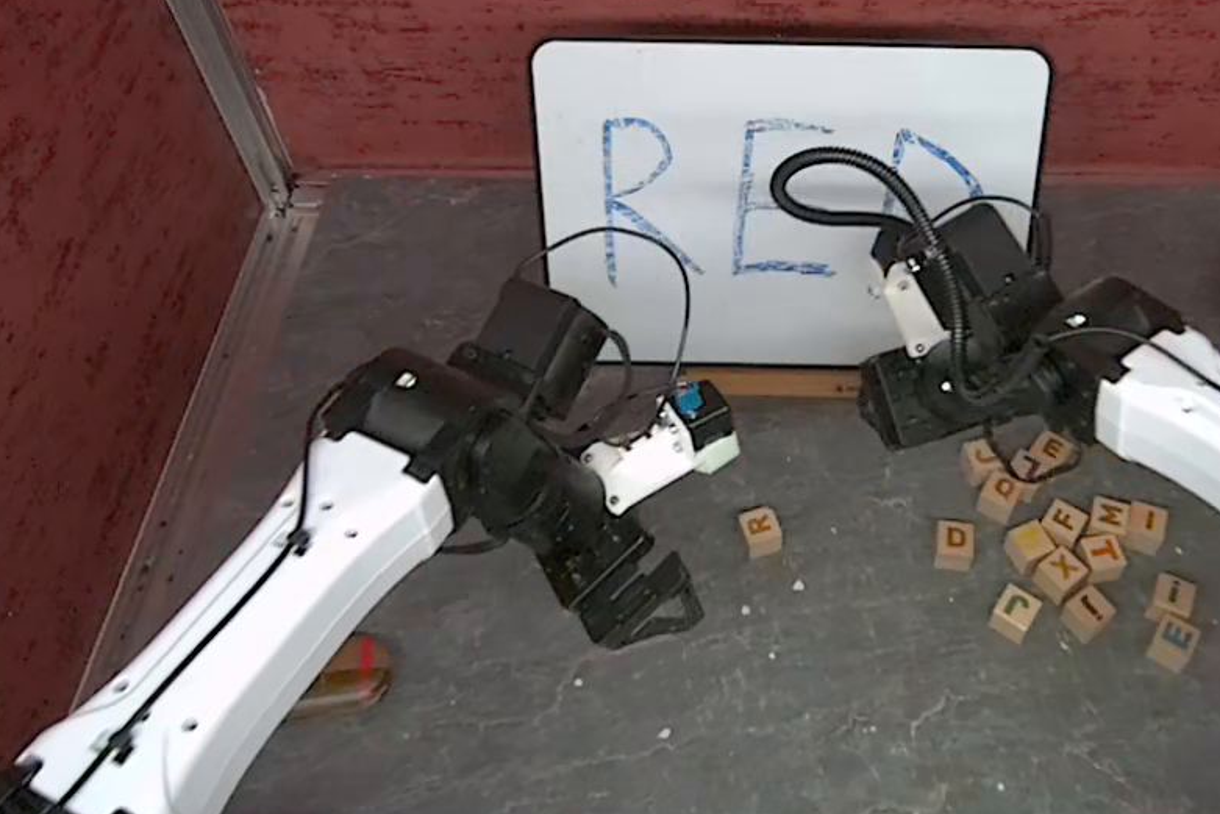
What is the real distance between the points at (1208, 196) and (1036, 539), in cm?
49.9
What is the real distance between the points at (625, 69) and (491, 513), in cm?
40.9
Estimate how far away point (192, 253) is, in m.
1.110
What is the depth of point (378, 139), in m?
1.238
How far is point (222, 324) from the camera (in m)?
1.171
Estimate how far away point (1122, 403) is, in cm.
57.0
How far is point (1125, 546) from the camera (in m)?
0.938
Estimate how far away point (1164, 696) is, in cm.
88.5
